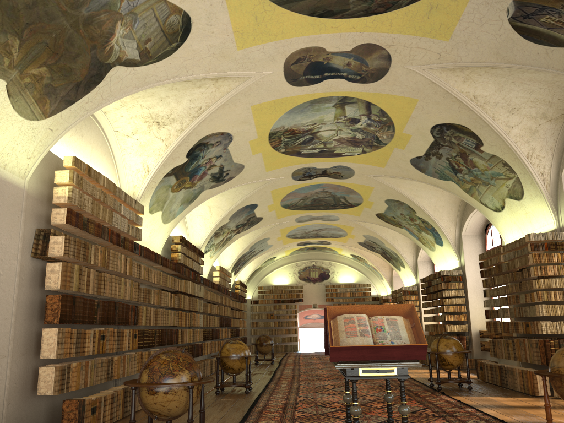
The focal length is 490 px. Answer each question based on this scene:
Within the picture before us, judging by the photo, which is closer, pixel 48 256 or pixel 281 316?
pixel 48 256

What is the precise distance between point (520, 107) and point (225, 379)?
40.8ft

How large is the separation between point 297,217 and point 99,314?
1691 cm

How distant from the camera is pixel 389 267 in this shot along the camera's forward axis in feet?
116

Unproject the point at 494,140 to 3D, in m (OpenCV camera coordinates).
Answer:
(5.41, -2.06, 12.41)

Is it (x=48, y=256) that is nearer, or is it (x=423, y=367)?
(x=48, y=256)

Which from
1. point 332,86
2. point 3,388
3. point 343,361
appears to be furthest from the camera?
point 332,86

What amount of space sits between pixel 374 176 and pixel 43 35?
44.5ft

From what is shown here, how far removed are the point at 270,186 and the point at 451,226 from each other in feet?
24.9

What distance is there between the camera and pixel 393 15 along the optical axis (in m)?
9.28

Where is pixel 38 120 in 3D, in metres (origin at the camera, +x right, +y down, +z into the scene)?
(-3.95, -1.63, 7.91)

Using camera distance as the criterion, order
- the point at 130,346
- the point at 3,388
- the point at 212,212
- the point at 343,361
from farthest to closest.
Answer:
1. the point at 212,212
2. the point at 130,346
3. the point at 3,388
4. the point at 343,361

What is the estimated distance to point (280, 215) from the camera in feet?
80.3

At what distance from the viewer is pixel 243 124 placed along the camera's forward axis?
13218 mm

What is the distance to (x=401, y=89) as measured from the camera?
11.9m

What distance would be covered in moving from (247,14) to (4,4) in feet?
13.5

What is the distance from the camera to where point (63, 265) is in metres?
8.34

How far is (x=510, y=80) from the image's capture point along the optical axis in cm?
1077

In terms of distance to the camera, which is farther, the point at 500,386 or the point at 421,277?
the point at 421,277

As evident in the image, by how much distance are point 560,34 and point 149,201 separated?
1016 centimetres

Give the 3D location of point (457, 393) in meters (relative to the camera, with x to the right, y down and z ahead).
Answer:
(4.37, 4.29, 12.16)

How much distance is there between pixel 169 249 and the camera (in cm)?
1739

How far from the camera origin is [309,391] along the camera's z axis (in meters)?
13.0
